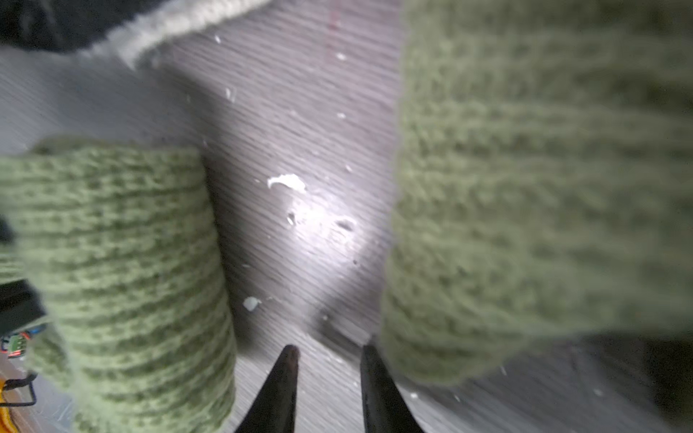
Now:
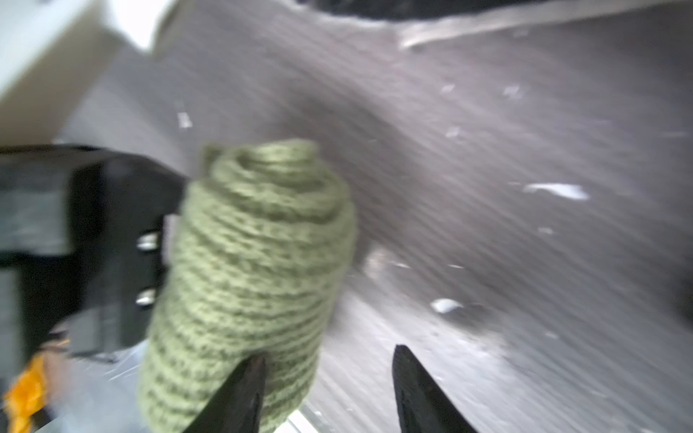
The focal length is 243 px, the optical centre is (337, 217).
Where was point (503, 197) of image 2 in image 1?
[253, 196]
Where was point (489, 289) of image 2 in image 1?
[272, 283]
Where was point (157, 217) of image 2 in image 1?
moved
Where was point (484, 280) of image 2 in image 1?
[266, 275]
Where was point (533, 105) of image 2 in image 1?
[243, 108]
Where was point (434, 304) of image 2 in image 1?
[244, 304]
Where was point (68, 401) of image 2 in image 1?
out of view
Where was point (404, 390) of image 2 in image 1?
on the gripper
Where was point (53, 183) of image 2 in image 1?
out of view
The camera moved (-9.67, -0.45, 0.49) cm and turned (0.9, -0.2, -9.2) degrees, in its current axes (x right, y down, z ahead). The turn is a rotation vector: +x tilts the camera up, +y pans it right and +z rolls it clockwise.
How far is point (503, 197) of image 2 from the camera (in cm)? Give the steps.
Same point in image 1: (253, 196)
Lens distortion: small
Without the rotation = (253, 196) rotated by (-0.9, 0.2, 9.2) degrees = (258, 187)
Shift in x = 258 - 503 = -245 px
Pixels from centre = 258 - 337 = -79 px
Depth = (focal length · move right - pixels from centre · move ahead) / shift = (243 · (-9.67) - (-79) · 0.49) / (-245) = (-2349.81 - (-38.71)) / (-245) = -2311.1 / (-245) = 9.4 cm
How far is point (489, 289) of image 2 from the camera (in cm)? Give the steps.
Same point in image 1: (272, 283)
Lens distortion: small
Without the rotation = (272, 283) rotated by (-0.9, 0.2, 9.2) degrees = (263, 276)
Shift in x = 263 - 489 = -226 px
Pixels from centre = 263 - 337 = -74 px
Depth = (focal length · move right - pixels from centre · move ahead) / shift = (243 · (-9.67) - (-74) · 0.49) / (-226) = (-2349.81 - (-36.26)) / (-226) = -2313.55 / (-226) = 10.2 cm
